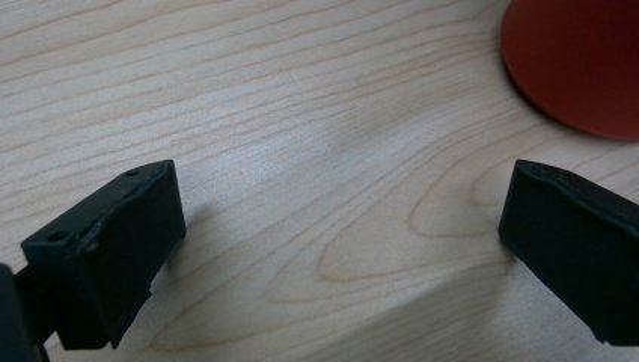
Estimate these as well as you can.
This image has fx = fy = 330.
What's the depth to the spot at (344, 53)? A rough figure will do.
About 12 cm.
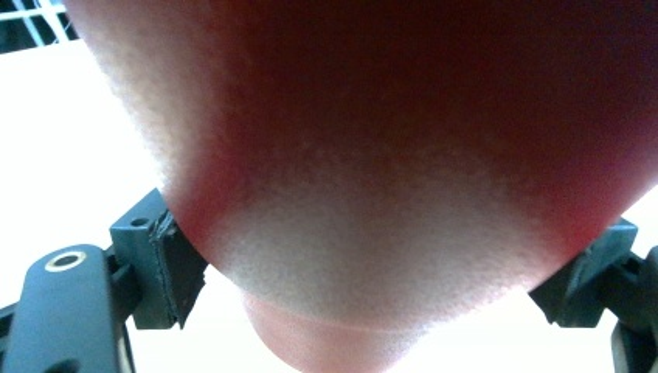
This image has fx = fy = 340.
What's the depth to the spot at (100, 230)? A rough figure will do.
About 20 cm.
